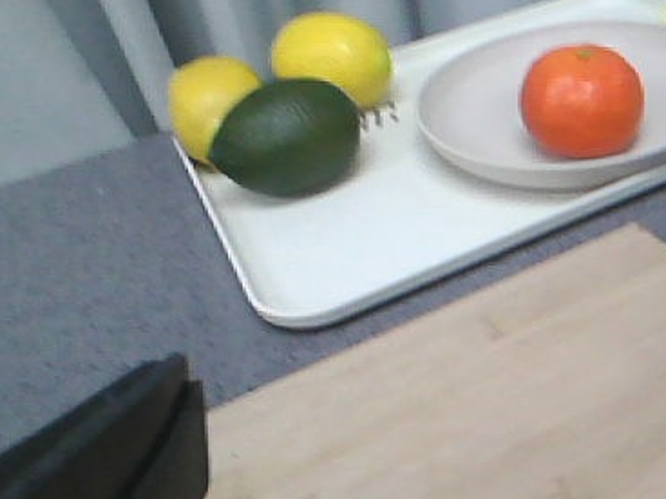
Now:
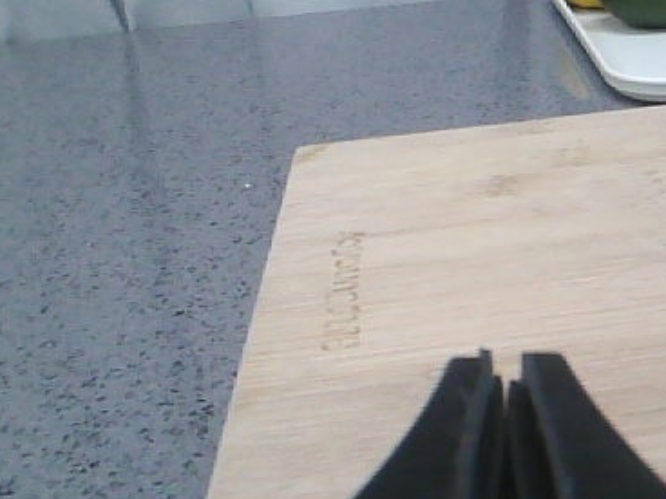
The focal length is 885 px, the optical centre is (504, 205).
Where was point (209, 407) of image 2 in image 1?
out of view
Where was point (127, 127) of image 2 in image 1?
out of view
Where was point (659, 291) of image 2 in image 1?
out of view
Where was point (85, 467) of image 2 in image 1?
out of view
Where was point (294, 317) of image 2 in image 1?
out of view
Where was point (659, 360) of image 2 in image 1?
out of view
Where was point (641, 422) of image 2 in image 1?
out of view
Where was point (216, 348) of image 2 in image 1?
out of view
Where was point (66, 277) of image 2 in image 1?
out of view
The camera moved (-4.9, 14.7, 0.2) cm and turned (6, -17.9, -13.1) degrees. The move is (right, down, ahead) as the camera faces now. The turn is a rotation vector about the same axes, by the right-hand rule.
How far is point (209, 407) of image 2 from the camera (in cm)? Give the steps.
Match in image 1: out of view, so can't triangulate
Depth by eye ≈ 24.4 cm
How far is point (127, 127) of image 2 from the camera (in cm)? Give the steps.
Match in image 1: out of view, so can't triangulate
Depth by eye ≈ 45.8 cm
